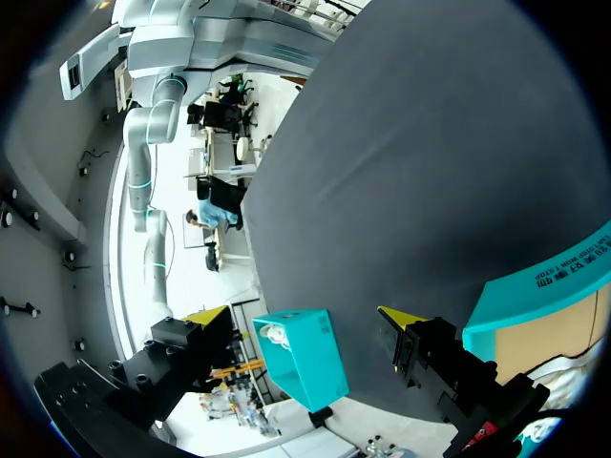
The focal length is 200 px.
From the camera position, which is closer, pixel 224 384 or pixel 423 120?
pixel 423 120

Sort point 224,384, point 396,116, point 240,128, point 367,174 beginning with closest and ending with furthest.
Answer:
point 396,116
point 367,174
point 224,384
point 240,128

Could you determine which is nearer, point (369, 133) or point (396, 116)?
point (396, 116)

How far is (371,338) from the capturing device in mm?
402

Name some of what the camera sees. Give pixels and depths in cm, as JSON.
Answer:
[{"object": "dark table", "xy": [410, 172], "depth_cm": 29.6}]

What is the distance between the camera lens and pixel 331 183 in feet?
1.565

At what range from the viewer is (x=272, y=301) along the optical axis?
92.2cm

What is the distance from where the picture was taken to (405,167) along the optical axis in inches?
12.00

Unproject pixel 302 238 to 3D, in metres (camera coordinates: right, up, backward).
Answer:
(-0.006, -0.013, -0.625)

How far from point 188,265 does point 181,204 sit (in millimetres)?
1085

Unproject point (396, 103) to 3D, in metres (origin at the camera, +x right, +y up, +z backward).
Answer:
(0.171, 0.240, -0.286)

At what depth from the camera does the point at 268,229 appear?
33.66 inches

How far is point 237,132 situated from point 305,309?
14.601 feet

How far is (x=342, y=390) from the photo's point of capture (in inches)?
18.25

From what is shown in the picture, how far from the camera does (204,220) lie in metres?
2.351

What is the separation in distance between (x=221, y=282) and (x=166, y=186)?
2.006 meters

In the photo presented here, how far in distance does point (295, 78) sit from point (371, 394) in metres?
1.648

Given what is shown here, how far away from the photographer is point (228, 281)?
9.948ft
